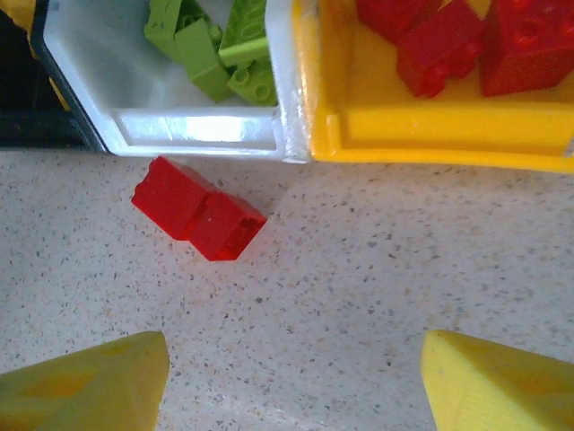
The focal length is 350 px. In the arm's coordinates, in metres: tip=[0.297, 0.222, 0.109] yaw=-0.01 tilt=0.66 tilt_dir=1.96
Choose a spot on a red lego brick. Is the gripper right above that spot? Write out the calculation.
Red lego brick: at (441, 49)
Spot straight below the gripper: (347, 308)
Gap right in the image ~ 0.051 m
Gap up in the image ~ 0.115 m
Image right, in the arm's axes = (cos(yaw), sin(yaw)) = (cos(-0.01), sin(-0.01)) = (1.000, -0.010)
Image up, in the arm's axes = (-sin(yaw), cos(yaw)) = (0.010, 1.000)
Move = gap right * image right + gap up * image up = 0.051 * (1.000, -0.010) + 0.115 * (0.010, 1.000) = (0.052, 0.114) m
Target = tip + move = (0.297, 0.222) + (0.052, 0.114) = (0.349, 0.336) m
Distance to move = sqrt(0.052**2 + 0.114**2) = 0.125 m
Lined up (within 0.02 m)? 0.125 >= 0.02, so no
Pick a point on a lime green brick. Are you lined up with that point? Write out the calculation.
Lime green brick: at (244, 44)
Spot straight below the gripper: (347, 308)
Gap right in the image ~ -0.038 m
Gap up in the image ~ 0.132 m
Image right, in the arm's axes = (cos(yaw), sin(yaw)) = (cos(-0.01), sin(-0.01)) = (1.000, -0.010)
Image up, in the arm's axes = (-sin(yaw), cos(yaw)) = (0.010, 1.000)
Move = gap right * image right + gap up * image up = -0.038 * (1.000, -0.010) + 0.132 * (0.010, 1.000) = (-0.037, 0.132) m
Target = tip + move = (0.297, 0.222) + (-0.037, 0.132) = (0.260, 0.354) m
Distance to move = sqrt((-0.037)**2 + 0.132**2) = 0.137 m
Lined up (within 0.02 m)? 0.137 >= 0.02, so no
